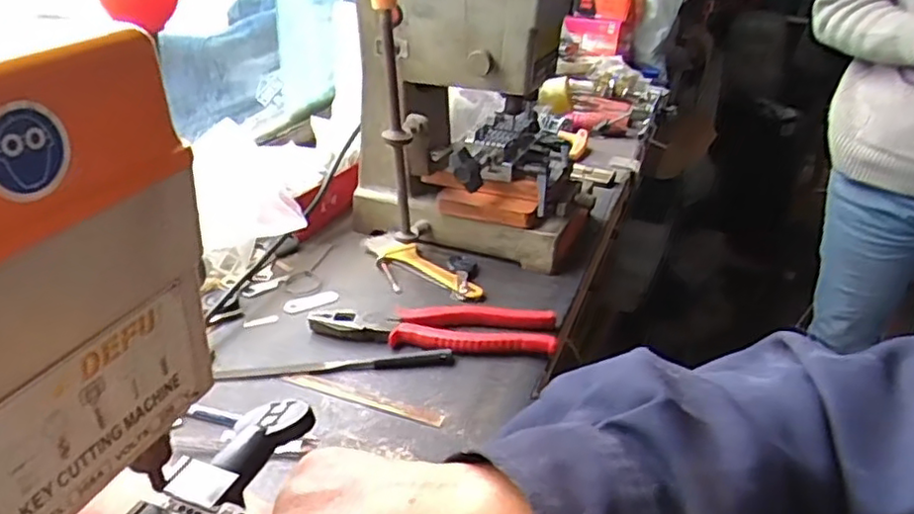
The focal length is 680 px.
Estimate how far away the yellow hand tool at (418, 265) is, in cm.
61.4
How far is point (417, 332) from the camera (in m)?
0.52
